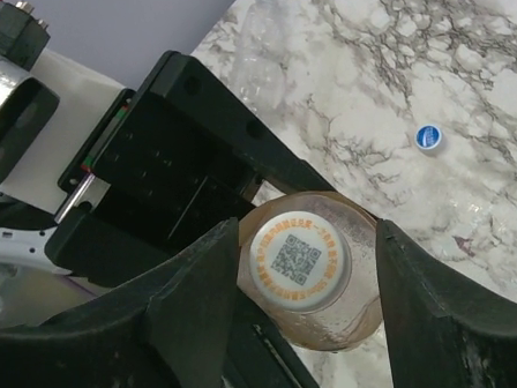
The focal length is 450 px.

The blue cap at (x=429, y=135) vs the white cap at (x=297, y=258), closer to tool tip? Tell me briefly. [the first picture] The closer one is the white cap.
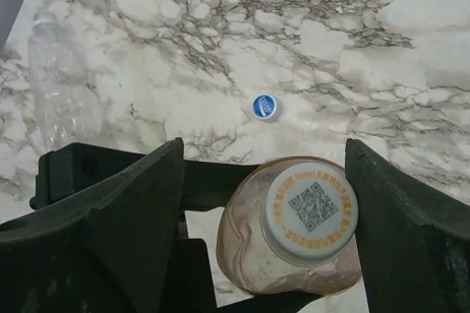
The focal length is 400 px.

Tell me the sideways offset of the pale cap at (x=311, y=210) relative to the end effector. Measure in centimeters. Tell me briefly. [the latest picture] It comes to 1.6 cm right.
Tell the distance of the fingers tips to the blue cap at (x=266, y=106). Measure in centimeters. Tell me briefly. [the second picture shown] About 28.6 cm from the blue cap at (x=266, y=106).
